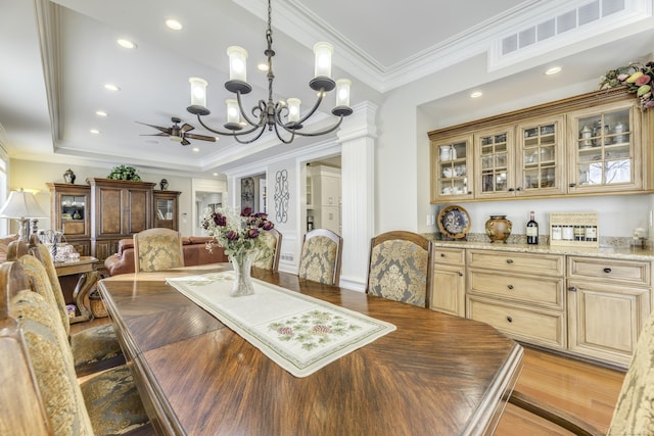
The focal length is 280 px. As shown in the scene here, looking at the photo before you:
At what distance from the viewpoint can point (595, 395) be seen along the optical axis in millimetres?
1778

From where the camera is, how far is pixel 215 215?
150 cm

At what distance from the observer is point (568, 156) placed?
7.83 ft

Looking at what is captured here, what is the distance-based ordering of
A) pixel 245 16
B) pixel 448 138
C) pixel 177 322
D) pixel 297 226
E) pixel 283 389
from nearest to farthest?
pixel 283 389, pixel 177 322, pixel 245 16, pixel 448 138, pixel 297 226

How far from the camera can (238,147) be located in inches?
215

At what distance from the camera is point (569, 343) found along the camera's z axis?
2.14m

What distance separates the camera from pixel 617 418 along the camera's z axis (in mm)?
446

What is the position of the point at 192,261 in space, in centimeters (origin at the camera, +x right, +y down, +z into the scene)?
(-199, 65, 411)

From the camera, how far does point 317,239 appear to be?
2.20 m

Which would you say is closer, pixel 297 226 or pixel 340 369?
pixel 340 369

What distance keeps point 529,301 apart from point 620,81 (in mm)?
1818

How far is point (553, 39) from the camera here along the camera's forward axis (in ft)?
6.86

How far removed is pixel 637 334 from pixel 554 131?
167 cm

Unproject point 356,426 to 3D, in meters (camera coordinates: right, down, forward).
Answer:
(0.06, 0.45, 0.60)

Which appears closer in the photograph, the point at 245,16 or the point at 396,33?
the point at 245,16

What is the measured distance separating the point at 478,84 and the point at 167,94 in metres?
3.42

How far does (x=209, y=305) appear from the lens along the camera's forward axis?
1408 mm

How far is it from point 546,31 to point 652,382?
8.85 feet

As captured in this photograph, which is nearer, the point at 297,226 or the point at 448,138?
the point at 448,138

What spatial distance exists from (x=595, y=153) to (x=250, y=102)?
11.9ft

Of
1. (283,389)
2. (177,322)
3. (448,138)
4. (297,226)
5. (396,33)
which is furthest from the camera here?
(297,226)

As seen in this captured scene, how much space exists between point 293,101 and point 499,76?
1.75m

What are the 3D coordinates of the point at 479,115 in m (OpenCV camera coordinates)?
(1.70, -1.14, 3.09)
